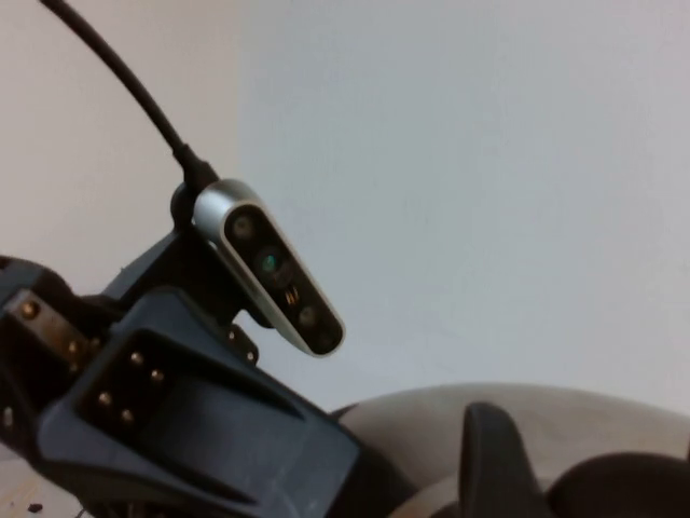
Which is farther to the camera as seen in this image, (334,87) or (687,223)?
(334,87)

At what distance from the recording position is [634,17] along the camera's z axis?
0.563m

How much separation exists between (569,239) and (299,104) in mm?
532

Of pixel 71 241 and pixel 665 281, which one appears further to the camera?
pixel 71 241

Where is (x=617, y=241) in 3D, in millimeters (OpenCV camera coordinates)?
(247, -28, 594)

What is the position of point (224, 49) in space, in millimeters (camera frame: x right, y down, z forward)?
(-197, -374, 1100)

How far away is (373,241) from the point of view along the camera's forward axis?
0.896 metres

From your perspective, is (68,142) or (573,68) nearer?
(573,68)

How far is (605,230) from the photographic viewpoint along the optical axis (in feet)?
1.980

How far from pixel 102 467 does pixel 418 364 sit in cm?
71.0

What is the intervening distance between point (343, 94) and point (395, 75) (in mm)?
111

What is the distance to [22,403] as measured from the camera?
0.494ft

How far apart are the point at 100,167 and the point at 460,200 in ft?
1.976

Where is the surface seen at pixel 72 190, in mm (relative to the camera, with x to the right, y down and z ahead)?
(-424, -129, 1036)

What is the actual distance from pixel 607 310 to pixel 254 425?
1.744ft

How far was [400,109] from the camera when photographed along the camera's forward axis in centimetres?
84.0

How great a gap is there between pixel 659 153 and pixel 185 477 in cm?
53.8

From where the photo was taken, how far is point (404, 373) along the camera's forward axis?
85.8 cm

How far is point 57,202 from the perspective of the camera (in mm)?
1029

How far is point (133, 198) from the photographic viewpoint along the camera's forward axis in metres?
1.081

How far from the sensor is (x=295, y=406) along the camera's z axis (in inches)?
5.53
